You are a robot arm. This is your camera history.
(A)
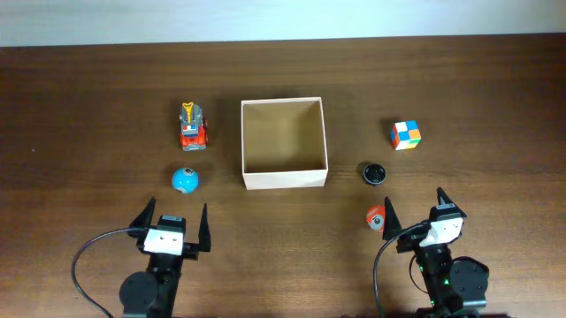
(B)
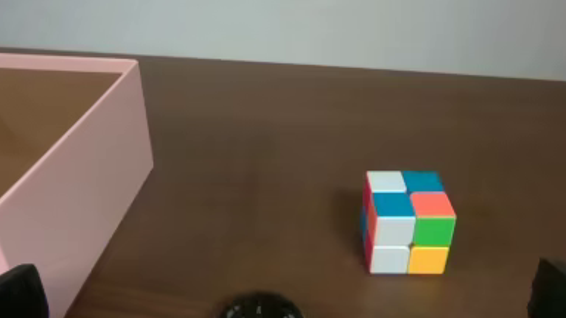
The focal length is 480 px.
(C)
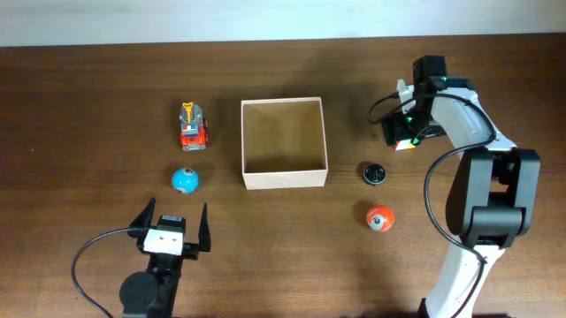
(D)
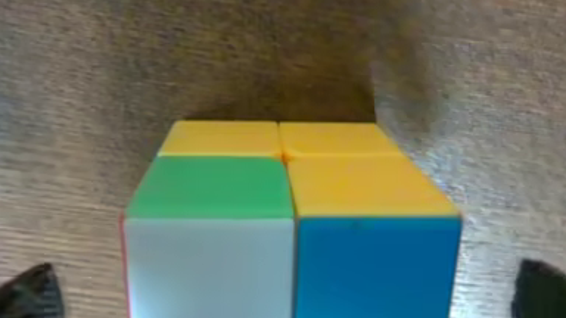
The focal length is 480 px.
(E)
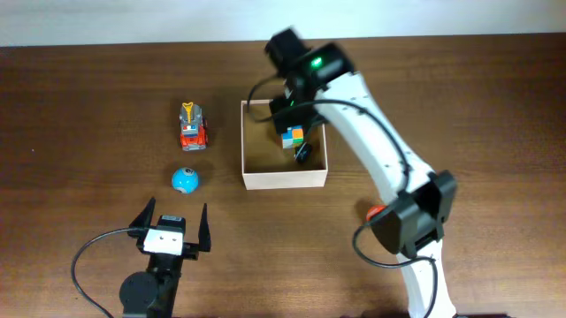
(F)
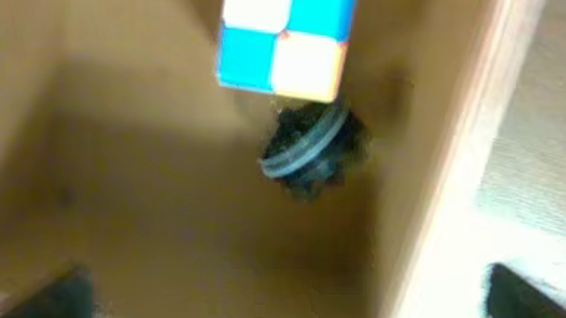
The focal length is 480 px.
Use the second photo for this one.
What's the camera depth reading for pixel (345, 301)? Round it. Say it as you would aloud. thirty-one centimetres
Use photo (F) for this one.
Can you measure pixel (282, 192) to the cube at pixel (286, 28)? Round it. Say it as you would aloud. eleven centimetres
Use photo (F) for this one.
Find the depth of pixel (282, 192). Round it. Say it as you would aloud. twenty-seven centimetres
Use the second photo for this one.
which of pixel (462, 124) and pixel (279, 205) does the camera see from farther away pixel (462, 124)
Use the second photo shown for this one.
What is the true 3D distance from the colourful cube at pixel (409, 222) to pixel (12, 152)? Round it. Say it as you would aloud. thirty-six centimetres
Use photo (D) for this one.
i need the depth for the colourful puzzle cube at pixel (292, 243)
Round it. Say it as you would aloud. seven centimetres
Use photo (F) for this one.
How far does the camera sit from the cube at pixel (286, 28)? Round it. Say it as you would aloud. twenty centimetres
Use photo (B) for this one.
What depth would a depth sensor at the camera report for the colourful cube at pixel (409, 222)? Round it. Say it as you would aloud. thirty centimetres
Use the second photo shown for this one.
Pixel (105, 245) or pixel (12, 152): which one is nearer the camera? pixel (105, 245)
